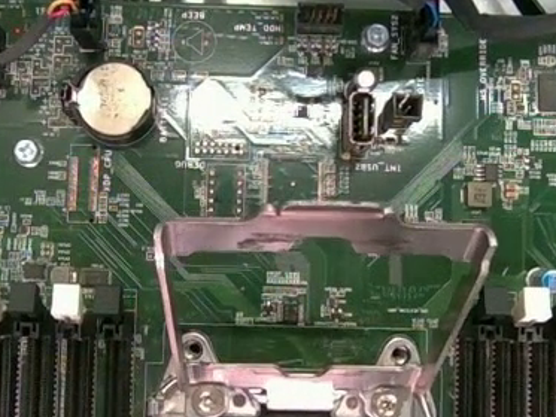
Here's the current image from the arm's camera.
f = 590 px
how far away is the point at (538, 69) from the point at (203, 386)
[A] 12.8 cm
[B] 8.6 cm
[A] 12.8 cm
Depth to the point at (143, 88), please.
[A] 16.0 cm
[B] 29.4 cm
[A] 16.0 cm
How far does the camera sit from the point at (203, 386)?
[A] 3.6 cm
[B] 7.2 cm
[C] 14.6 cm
[C] 14.6 cm
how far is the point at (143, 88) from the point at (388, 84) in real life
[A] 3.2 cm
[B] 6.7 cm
[B] 6.7 cm
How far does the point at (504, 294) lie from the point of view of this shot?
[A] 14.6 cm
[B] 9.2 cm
[A] 14.6 cm
